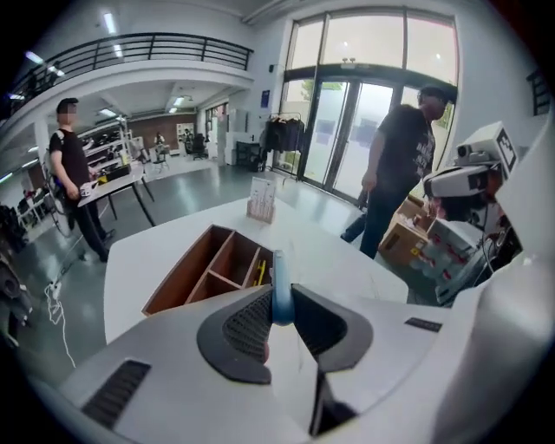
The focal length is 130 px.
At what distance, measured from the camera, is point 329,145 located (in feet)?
8.013

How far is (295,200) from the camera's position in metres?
2.372

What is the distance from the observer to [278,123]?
243.5 cm

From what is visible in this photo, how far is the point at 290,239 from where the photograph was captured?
0.413 m

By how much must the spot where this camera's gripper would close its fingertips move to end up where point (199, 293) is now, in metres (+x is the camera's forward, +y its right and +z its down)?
(0.044, -0.119, 0.047)

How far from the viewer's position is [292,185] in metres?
2.978

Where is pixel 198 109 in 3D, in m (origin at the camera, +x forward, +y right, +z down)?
(3.801, -3.230, -4.501)

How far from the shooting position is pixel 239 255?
0.902 feet

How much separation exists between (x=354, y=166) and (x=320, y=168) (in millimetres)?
761

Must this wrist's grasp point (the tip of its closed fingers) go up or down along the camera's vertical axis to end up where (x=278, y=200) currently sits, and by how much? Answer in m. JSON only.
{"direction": "up", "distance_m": 0.152}

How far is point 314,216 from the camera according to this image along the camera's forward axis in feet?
6.659

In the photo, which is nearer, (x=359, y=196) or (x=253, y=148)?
(x=359, y=196)

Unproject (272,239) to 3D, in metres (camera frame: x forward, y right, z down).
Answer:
(0.404, -0.019, 0.057)

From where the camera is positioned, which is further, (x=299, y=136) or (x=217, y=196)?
(x=299, y=136)

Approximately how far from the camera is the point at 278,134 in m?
2.563

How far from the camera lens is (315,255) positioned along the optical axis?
0.371 meters

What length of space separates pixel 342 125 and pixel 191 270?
306.0 cm

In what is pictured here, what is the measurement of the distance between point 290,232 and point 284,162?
3.466 metres

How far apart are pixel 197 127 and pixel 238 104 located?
95.11 inches

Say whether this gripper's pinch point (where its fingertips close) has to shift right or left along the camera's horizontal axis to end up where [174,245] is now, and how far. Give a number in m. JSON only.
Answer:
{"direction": "left", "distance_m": 0.313}

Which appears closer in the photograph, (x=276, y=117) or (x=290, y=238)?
(x=290, y=238)

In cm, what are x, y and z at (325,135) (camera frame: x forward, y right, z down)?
(240.4, 99.4, -182.6)

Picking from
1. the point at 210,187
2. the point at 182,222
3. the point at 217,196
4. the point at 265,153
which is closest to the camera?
the point at 182,222

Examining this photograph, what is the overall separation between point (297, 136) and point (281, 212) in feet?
8.827

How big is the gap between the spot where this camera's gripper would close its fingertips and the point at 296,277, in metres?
0.217

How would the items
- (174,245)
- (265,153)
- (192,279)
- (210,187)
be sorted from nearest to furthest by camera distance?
(192,279) → (174,245) → (210,187) → (265,153)

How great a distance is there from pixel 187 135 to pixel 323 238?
21.324ft
